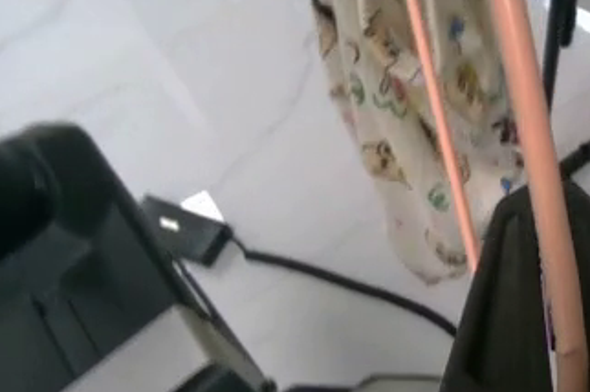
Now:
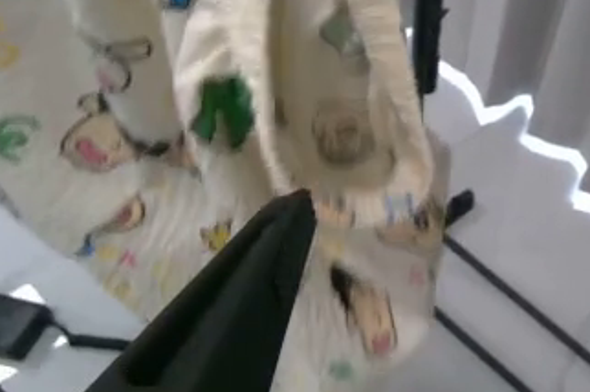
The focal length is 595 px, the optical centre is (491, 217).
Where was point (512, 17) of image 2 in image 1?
out of view
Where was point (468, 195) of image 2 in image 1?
out of view
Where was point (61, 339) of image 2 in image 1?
[238, 253]
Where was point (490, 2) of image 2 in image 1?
out of view
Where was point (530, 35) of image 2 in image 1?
out of view
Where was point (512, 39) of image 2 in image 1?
out of view
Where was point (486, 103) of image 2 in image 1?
out of view
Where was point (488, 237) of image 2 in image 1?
out of view
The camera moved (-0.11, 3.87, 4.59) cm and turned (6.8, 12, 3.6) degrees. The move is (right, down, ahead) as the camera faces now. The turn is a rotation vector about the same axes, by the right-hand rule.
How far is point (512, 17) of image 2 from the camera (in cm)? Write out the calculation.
Match in image 1: out of view, so can't triangulate
Depth: about 134.6 cm
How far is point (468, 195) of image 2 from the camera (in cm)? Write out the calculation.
Match in image 1: out of view, so can't triangulate
Depth: about 133.9 cm
